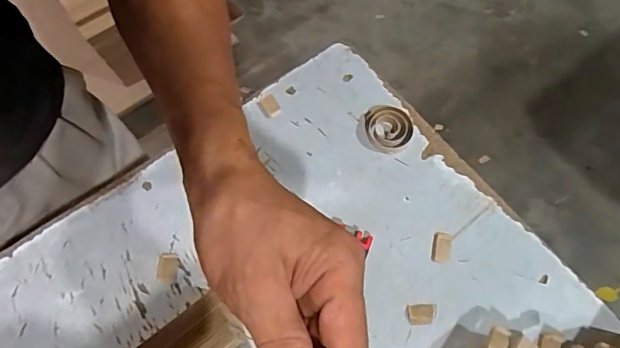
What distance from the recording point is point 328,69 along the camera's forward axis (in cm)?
55.2

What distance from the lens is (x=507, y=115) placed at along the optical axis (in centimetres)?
150.2

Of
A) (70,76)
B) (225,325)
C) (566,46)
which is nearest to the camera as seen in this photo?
(225,325)

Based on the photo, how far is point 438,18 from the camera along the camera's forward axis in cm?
169.8

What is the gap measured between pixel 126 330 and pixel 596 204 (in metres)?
1.331

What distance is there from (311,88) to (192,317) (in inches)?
10.88

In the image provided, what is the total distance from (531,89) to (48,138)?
143.2cm

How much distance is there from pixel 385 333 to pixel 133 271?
245 mm

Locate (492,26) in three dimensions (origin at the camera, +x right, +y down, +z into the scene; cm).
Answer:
(65.4, -52.6, 161.4)

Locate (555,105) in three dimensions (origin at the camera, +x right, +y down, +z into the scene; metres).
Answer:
(0.803, -0.225, 1.468)

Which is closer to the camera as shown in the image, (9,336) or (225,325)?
(225,325)

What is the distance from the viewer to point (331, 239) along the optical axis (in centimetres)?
23.1

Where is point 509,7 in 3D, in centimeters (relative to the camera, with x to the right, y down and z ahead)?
(71.5, -59.6, 160.5)

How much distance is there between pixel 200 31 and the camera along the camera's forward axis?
0.312 metres

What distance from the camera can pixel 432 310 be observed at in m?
0.431

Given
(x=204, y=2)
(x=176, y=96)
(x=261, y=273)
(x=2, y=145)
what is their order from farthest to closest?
1. (x=2, y=145)
2. (x=204, y=2)
3. (x=176, y=96)
4. (x=261, y=273)

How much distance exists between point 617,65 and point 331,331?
169.2 centimetres

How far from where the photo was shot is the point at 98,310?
1.516 ft

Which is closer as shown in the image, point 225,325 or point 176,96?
point 176,96

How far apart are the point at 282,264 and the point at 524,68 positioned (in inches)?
62.15

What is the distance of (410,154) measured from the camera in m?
0.499

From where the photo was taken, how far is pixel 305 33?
5.551ft
